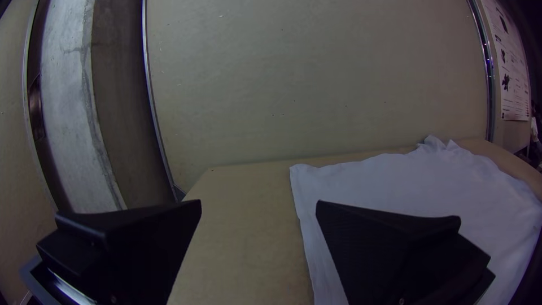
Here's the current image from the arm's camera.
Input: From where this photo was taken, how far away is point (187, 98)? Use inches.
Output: Approximately 22.1 in
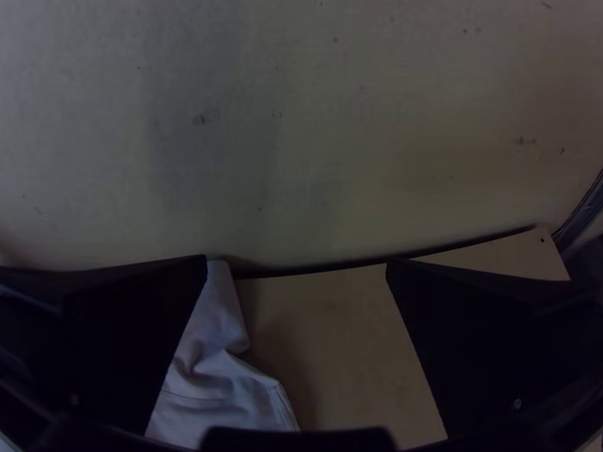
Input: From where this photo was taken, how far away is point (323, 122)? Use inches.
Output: Approximately 6.7 in
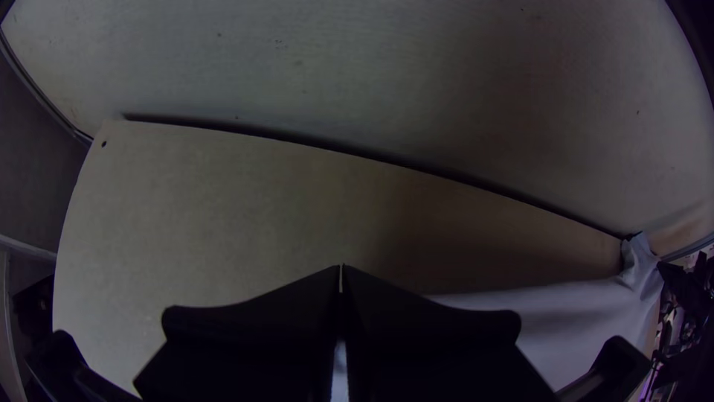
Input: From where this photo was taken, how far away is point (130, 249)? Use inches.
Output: Approximately 6.0 in
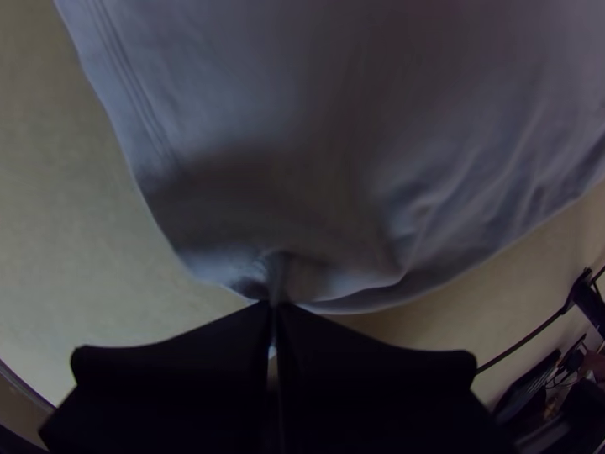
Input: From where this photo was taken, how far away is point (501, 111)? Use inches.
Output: Approximately 4.1 in
